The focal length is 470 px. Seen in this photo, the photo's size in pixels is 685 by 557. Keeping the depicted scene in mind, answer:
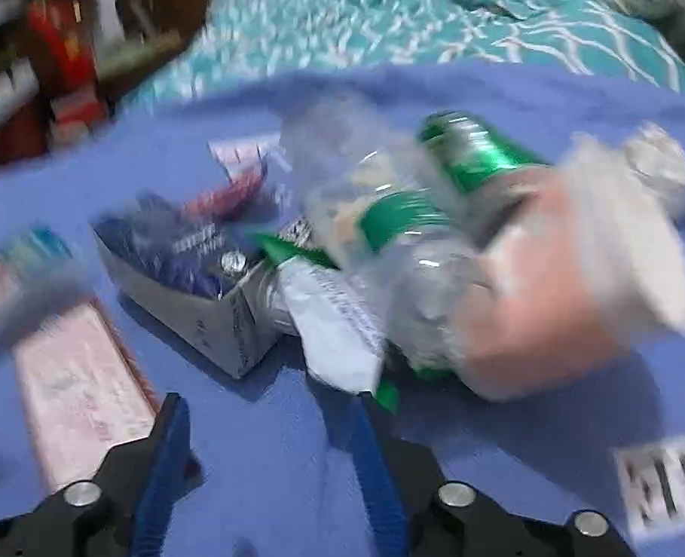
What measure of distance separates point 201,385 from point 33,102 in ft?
6.509

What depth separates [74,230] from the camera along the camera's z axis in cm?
35.3

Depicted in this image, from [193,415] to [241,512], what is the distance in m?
0.054

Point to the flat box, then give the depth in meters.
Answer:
[81, 386], 0.175 meters

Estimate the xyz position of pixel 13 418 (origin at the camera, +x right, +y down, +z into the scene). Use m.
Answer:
(-0.174, 0.076, 0.195)

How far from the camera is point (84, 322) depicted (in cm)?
21.0

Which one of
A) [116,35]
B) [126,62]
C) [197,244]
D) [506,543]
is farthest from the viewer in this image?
[116,35]

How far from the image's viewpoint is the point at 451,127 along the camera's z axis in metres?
0.197

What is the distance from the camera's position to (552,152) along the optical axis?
1.093ft

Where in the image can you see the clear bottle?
(389,235)

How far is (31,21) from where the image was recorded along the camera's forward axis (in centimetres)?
135.6

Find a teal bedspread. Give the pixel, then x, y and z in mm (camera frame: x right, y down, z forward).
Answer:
[420, 1], at (204, -641, 940)

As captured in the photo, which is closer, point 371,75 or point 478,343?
point 478,343

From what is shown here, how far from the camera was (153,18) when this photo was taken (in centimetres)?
178.7

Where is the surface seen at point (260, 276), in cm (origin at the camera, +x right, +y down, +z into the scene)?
(-3.3, -0.1, 18.3)

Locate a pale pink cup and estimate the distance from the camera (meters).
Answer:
(570, 288), 0.120 meters

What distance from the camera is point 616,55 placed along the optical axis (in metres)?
0.491

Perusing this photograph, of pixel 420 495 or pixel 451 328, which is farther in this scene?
pixel 451 328

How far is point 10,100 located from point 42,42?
31.1 cm

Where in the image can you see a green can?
[480,152]

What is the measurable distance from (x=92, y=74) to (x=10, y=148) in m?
0.469

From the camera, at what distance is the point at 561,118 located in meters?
0.379

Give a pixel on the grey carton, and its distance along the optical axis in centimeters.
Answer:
[191, 304], 18.0 centimeters
